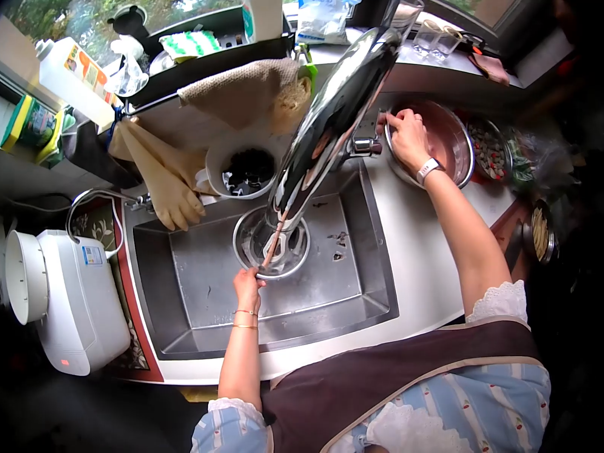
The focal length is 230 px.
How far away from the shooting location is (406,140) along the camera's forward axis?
0.374 m

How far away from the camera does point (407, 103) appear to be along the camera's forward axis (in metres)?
0.480

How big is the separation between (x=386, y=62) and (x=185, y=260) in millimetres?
777

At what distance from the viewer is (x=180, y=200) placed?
468mm

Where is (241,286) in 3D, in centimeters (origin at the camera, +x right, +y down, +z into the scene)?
(-13.9, 13.9, 51.1)

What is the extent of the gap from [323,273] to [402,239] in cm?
28.8

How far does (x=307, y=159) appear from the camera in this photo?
129 millimetres

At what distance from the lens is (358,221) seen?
0.756m

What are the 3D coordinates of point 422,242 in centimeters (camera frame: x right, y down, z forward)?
(30.8, 4.1, 53.6)

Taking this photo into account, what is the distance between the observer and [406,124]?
0.384m

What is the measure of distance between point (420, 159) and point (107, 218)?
0.780 meters

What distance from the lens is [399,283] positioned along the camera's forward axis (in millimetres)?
520

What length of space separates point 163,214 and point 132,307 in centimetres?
28.8

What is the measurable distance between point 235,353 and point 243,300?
12.6cm

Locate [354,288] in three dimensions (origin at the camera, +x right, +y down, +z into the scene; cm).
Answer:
(17.0, 20.1, 72.2)

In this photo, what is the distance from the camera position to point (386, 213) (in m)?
0.540

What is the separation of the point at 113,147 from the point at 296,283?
2.053 ft

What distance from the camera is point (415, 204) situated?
549 millimetres
